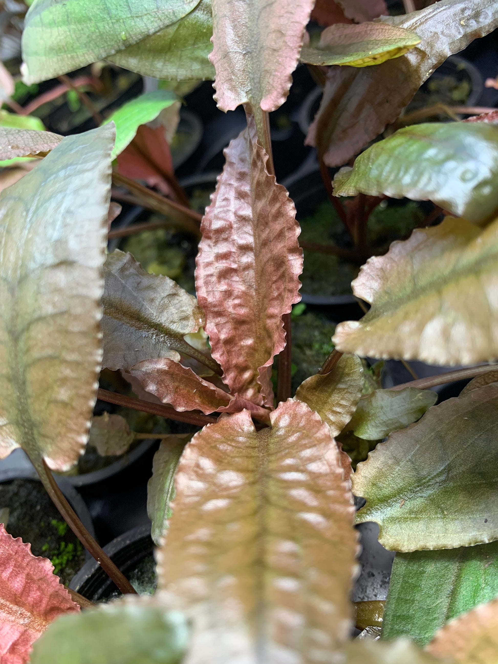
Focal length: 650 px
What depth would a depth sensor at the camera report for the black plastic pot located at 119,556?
19.6 cm
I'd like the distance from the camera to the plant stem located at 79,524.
17.4 cm
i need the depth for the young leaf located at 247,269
18.4 cm
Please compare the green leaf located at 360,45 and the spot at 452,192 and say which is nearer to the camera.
the spot at 452,192
